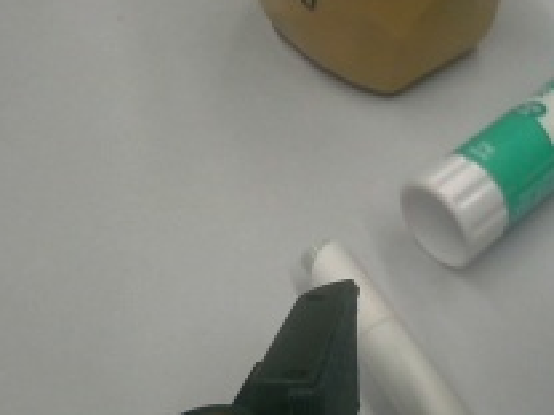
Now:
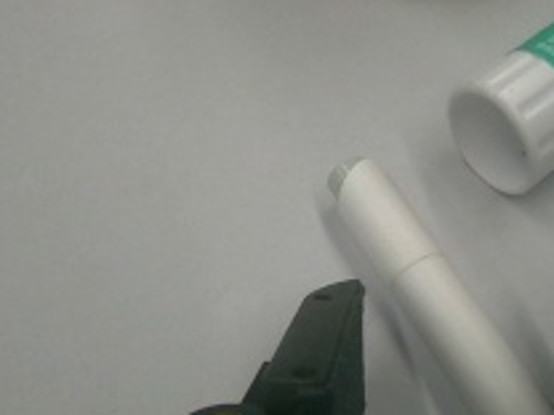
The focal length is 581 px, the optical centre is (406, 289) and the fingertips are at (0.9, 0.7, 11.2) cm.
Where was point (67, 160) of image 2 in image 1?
[73, 245]
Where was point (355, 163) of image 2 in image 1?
[324, 244]
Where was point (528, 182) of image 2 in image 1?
[467, 257]
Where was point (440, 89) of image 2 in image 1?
[394, 182]
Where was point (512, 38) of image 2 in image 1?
[453, 139]
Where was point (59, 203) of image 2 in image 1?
[66, 282]
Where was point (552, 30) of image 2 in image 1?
[481, 137]
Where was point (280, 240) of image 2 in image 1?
[261, 310]
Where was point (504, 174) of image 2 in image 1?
[448, 251]
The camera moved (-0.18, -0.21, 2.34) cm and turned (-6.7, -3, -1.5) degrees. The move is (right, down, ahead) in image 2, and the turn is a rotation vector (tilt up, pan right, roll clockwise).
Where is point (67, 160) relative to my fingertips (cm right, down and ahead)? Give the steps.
In image 1: (73, 245)
Lens distortion: small
With the camera's turn undone = (73, 245) rotated by (6.7, 3, 1.5) degrees = (109, 170)
Shift in x = 109 − 67 = 42 px
Pixels from centre = 109 − 406 = -297 px
Depth = (focal length × move right − pixels from centre × move ahead) / shift = (581 × (-0.18) − (-297) × 2.34) / 42 = (-104.58 − (-694.98)) / 42 = 590.4 / 42 = 14.1 cm
Right of the camera = (x − centre x) × depth / focal length = (67 − 406) × 14.1 / 581 = -8.2 cm
Down from the camera = (y − centre y) × depth / focal length = (160 − 289) × 14.1 / 581 = -3.1 cm
Offset = (right, down, depth) − fingertips = (-8.2, -3.1, 14.1) − (0.9, 0.7, 11.2) = (-9.1, -3.8, 2.9) cm
Is that point where the fingertips would close? no
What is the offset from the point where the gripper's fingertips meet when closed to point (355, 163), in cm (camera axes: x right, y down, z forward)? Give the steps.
In image 1: (324, 244)
Lens distortion: small, but there's too little parallax to triangulate reliably
Depth by eye ≈ 12.3 cm
Right of the camera = (x − centre x) × depth / focal length = (355 − 406) × 12.3 / 581 = -1.1 cm
Down from the camera = (y − centre y) × depth / focal length = (163 − 289) × 12.3 / 581 = -2.7 cm
Offset = (right, down, depth) − fingertips = (-1.1, -2.7, 12.3) − (0.9, 0.7, 11.2) = (-2.0, -3.4, 1.1) cm
Is that point where the fingertips would close? no
